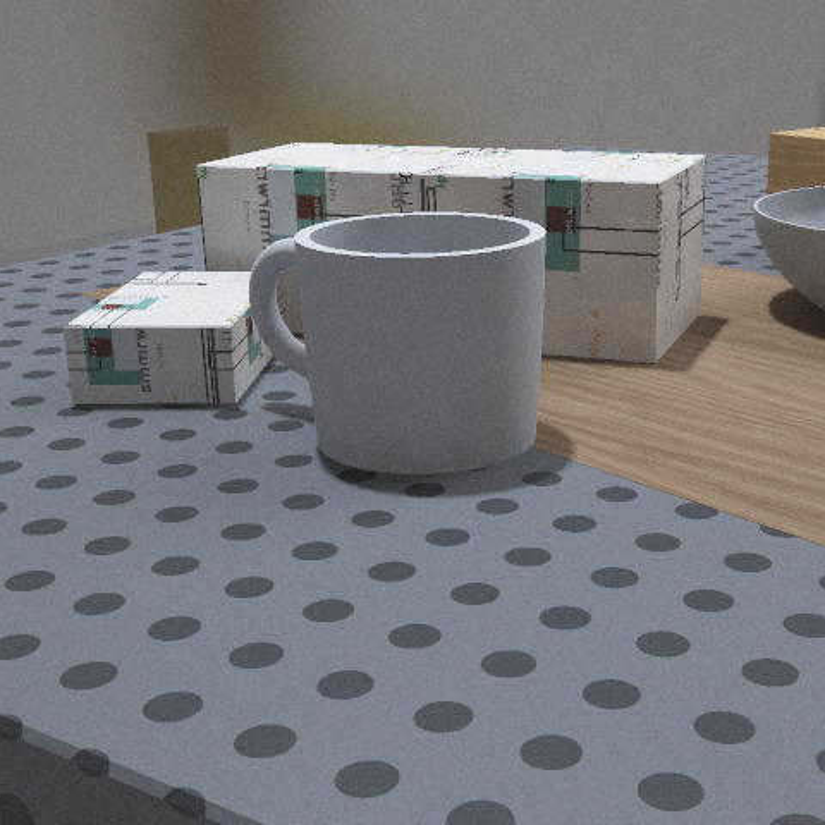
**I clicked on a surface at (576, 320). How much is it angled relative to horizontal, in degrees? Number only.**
90

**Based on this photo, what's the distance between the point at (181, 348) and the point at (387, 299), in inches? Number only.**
4.6

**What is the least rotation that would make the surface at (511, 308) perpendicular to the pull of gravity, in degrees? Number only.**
88

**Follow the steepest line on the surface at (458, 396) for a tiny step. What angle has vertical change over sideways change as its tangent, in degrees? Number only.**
86

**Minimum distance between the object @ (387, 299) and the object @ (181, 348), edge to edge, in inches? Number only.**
0.3

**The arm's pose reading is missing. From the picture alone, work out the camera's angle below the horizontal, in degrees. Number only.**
18

